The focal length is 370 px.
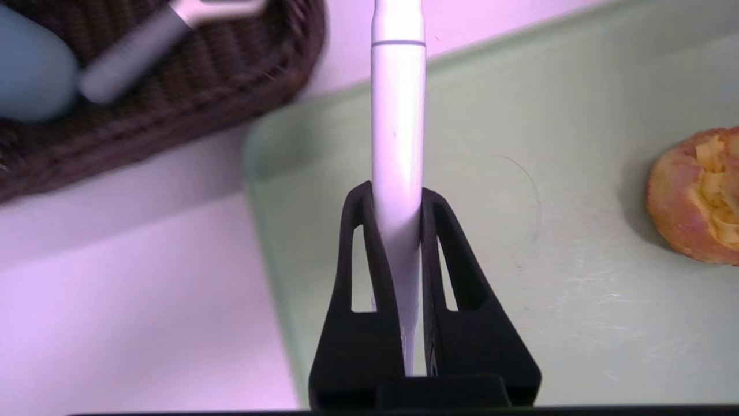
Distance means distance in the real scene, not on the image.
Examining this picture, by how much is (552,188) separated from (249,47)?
0.233m

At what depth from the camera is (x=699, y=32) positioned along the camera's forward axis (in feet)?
0.762

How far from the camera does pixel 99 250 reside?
0.952 ft

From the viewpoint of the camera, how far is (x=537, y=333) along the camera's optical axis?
234mm

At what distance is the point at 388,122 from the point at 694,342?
24.4 cm

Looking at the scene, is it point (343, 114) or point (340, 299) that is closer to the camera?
point (340, 299)

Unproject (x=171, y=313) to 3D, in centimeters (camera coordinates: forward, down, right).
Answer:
(27.6, 7.7, -14.7)

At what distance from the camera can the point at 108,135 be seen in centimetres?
18.3

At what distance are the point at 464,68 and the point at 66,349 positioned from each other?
1.204 ft

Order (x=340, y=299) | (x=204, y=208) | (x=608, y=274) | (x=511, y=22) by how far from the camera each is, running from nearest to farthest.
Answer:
(x=340, y=299), (x=608, y=274), (x=511, y=22), (x=204, y=208)

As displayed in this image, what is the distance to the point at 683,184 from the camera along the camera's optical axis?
0.198m

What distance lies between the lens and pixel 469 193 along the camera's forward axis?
0.247m

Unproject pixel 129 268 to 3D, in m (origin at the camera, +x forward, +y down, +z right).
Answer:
(0.284, 0.045, -0.184)

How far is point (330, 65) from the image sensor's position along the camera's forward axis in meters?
0.270

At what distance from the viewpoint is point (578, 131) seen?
239 millimetres

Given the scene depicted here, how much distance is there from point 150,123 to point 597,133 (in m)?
0.260

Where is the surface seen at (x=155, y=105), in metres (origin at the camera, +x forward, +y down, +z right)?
(0.284, -0.081, -0.164)

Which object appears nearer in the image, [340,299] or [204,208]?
[340,299]

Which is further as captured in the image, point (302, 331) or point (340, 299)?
point (302, 331)

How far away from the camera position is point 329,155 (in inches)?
10.42

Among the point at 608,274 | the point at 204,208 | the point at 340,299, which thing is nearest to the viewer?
the point at 340,299

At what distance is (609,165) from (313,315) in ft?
0.714

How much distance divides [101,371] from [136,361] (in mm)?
31
